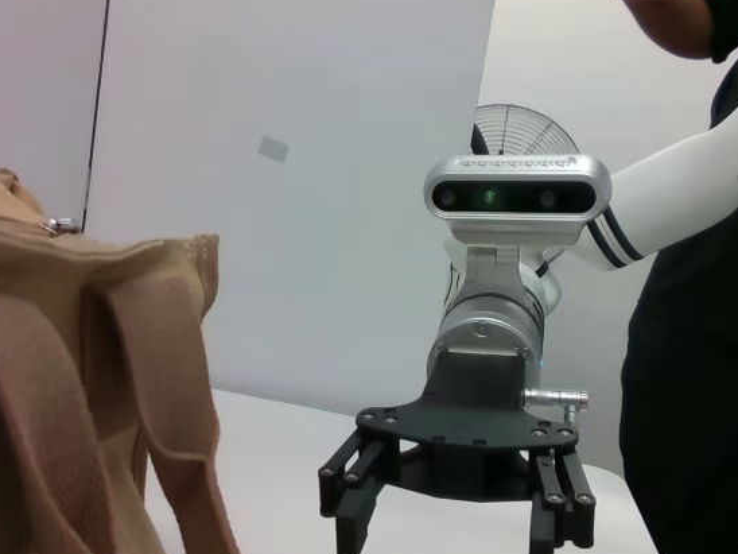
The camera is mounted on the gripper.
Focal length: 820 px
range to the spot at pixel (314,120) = 0.874 m.
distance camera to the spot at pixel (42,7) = 0.772 m.
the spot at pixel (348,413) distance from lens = 0.920 m.
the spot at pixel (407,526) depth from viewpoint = 0.645 m.
